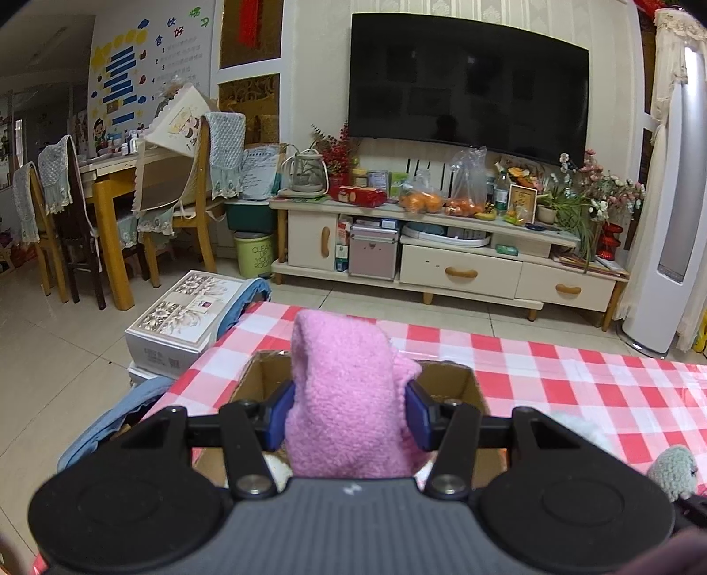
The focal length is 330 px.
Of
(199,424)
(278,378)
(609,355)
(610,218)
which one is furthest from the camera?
(610,218)

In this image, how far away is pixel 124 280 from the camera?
1315mm

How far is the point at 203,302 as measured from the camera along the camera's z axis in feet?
1.911

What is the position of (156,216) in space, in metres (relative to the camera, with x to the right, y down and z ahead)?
(-0.947, -0.456, 1.352)

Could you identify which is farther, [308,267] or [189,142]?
[308,267]

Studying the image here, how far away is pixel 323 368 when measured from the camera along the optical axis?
0.406ft

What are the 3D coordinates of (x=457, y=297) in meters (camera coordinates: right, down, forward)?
(0.508, -0.064, 1.533)

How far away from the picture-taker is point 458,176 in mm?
1308

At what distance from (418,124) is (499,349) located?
1.243 metres

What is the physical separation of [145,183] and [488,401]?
150.3 cm

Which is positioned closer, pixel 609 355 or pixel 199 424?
pixel 199 424

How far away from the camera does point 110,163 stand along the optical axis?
1041 mm

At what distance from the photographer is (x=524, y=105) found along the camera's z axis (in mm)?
1141

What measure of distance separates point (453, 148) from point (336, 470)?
5.230 feet

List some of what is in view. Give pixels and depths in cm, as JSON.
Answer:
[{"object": "open brown cardboard box", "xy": [460, 385], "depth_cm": 29.7}, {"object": "fuzzy pink knitted sock", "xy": [345, 398], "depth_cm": 11.6}, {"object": "red-and-white checked counter", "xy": [575, 389], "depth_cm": 40.0}]

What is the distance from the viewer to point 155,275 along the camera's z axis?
1563mm

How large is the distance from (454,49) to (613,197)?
3.321 feet

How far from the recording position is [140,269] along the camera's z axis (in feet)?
5.494
